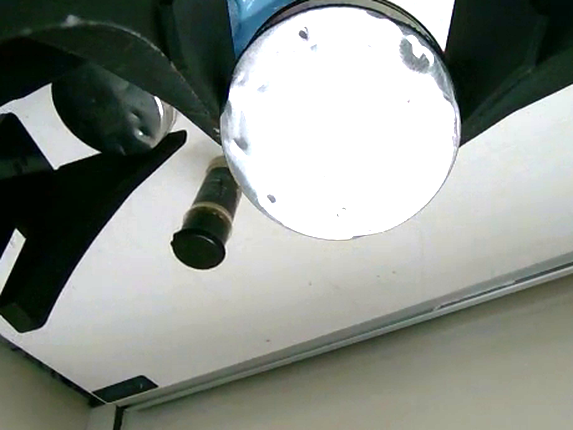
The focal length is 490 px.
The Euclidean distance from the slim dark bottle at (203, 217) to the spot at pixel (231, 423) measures 401 mm.
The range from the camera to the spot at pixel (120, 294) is 591 mm.
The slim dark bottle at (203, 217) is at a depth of 381 mm.
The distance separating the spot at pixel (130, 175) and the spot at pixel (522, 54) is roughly 209 mm.
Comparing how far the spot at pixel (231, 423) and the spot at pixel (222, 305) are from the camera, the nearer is the spot at pixel (222, 305).
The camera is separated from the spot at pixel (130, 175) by 253 mm.
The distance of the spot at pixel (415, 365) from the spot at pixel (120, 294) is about 352 mm.
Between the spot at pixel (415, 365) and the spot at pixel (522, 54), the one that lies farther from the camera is the spot at pixel (415, 365).
